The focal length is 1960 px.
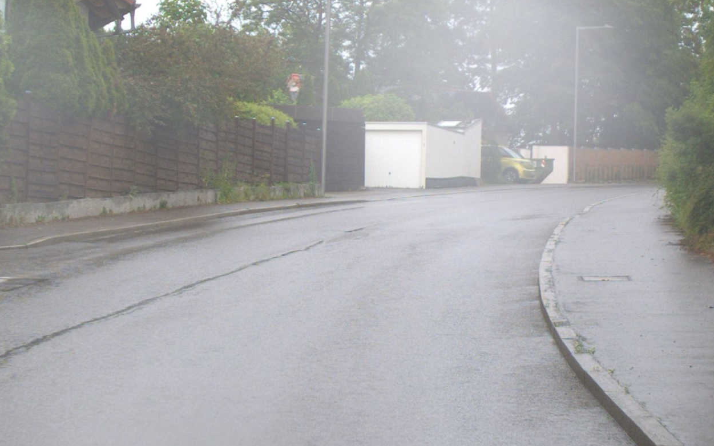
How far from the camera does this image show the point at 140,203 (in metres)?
40.5

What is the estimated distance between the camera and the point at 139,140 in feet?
134

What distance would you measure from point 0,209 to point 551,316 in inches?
592

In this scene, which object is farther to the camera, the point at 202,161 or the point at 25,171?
the point at 202,161

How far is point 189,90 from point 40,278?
20.9m

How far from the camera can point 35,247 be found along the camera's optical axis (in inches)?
1120

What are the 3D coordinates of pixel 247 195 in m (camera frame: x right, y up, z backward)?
(-2.78, 0.70, -49.50)

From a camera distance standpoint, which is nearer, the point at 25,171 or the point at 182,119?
the point at 25,171

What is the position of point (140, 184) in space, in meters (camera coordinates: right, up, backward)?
(-4.54, 0.80, -40.99)

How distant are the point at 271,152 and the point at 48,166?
62.8 feet

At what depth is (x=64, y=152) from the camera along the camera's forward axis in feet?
117

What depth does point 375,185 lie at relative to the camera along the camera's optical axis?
7011 centimetres

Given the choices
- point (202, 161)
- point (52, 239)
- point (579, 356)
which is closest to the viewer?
point (579, 356)

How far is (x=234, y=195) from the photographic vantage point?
4883 centimetres

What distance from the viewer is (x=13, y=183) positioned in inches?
1276

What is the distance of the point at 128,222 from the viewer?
36.3 meters

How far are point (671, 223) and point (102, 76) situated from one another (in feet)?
36.4

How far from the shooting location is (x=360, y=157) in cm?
6993

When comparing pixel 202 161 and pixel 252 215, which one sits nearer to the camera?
pixel 252 215

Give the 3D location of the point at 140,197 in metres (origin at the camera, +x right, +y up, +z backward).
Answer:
(-4.47, 0.53, -40.27)

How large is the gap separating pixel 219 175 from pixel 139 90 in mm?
7810

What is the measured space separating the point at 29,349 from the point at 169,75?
30.7 m

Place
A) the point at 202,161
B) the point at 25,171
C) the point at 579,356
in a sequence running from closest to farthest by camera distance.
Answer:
1. the point at 579,356
2. the point at 25,171
3. the point at 202,161
